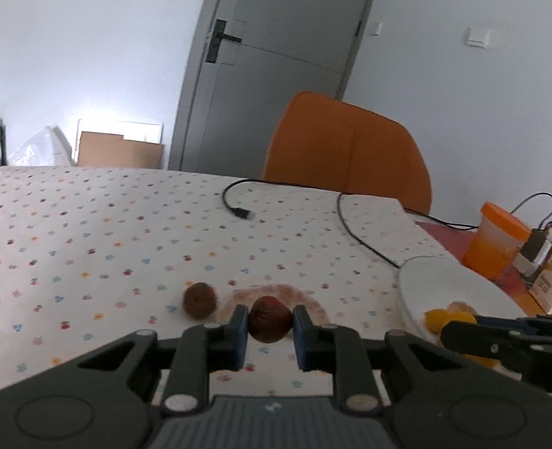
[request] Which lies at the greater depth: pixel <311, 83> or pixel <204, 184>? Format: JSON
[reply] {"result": "pixel <311, 83>"}
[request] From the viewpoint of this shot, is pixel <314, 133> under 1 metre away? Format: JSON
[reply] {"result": true}
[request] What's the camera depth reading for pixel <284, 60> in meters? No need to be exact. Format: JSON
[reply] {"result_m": 1.47}
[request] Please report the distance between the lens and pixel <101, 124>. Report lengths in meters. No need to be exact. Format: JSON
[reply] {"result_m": 1.33}
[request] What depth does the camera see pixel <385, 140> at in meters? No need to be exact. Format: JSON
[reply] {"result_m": 0.76}
